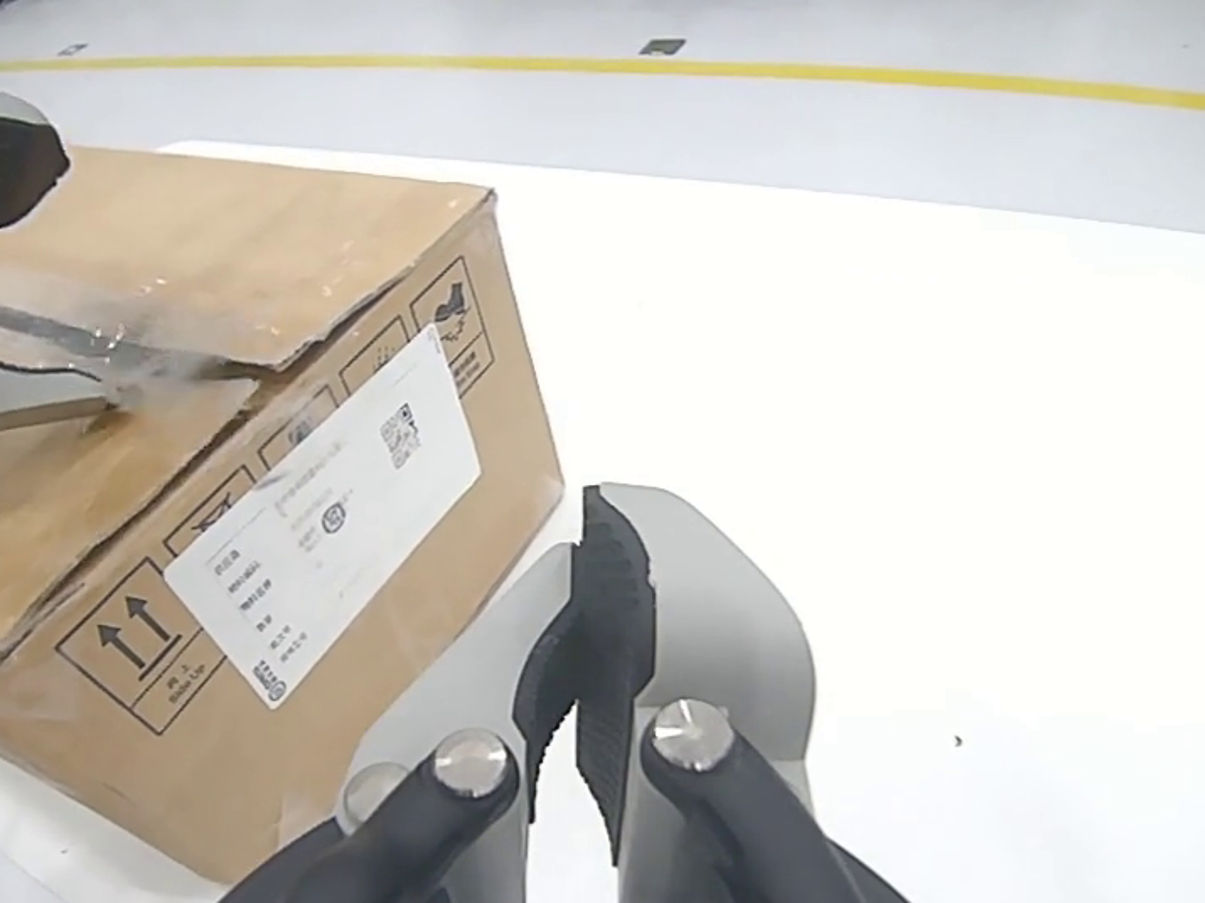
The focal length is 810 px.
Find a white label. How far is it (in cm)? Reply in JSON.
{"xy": [326, 528], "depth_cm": 27.9}
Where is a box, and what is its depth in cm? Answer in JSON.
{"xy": [4, 578], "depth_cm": 21.1}
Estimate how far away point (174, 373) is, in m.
0.251
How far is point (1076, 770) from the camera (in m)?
0.294
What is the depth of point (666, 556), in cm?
10.8
